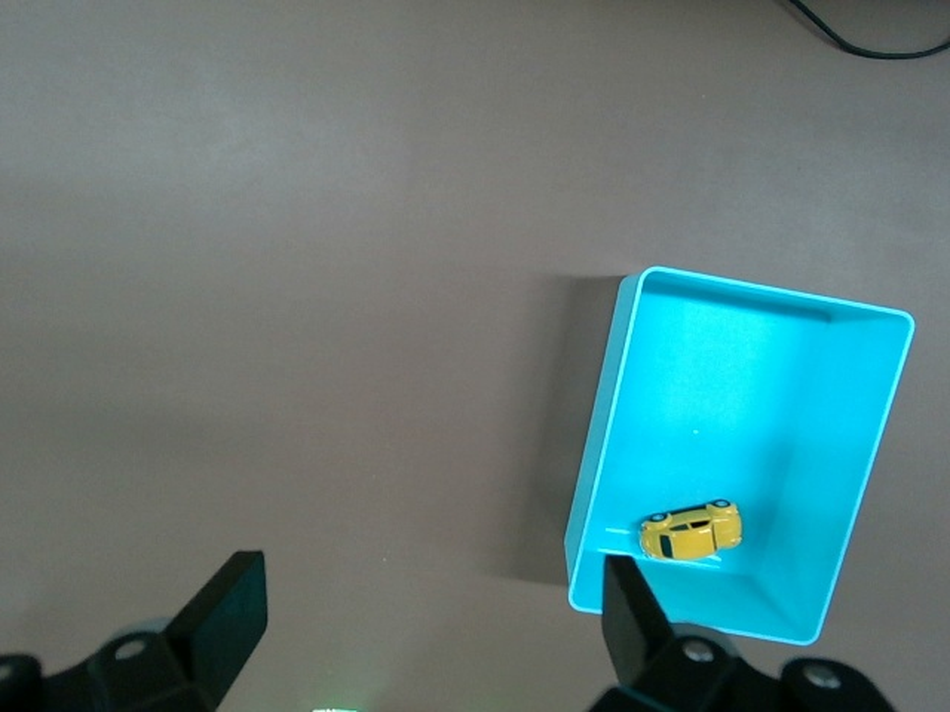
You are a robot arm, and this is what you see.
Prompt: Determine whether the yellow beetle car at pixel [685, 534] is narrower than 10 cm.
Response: Yes

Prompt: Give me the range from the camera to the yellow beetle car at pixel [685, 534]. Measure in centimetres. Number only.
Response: 58.5

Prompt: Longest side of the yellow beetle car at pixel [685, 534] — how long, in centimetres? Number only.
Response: 10.6

